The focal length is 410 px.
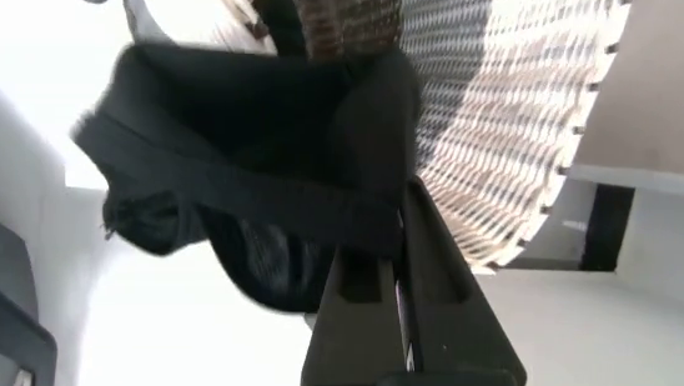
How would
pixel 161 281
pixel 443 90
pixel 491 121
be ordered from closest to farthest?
1. pixel 491 121
2. pixel 443 90
3. pixel 161 281

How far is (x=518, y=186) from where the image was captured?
13.09 inches

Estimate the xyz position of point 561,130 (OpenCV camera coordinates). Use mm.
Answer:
(174, -50, 315)

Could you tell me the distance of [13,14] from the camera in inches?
19.46

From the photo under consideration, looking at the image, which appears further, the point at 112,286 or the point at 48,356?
the point at 112,286

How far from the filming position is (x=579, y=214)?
0.988m

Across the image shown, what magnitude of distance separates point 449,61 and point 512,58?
0.278 ft

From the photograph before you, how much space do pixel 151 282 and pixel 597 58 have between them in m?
0.630

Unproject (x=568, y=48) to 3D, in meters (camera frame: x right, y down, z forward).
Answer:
(0.187, -0.120, 0.325)

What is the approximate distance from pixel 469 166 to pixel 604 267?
784 millimetres

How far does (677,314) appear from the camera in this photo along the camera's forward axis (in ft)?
2.390

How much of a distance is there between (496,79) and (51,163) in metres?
0.560

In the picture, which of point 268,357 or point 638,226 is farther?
point 638,226

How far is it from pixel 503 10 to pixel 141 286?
0.606m

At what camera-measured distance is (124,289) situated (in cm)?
60.7

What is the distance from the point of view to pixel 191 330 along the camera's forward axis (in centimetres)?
66.3

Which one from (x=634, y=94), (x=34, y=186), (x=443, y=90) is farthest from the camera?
(x=634, y=94)

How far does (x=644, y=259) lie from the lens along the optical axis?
86.9 cm

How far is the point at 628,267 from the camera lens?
2.928ft

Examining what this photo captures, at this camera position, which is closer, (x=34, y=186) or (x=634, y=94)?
(x=34, y=186)

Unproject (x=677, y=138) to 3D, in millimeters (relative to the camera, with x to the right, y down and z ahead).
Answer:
(622, -102, 726)

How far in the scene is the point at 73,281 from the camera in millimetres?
578

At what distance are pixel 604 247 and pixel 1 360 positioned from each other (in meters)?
1.116
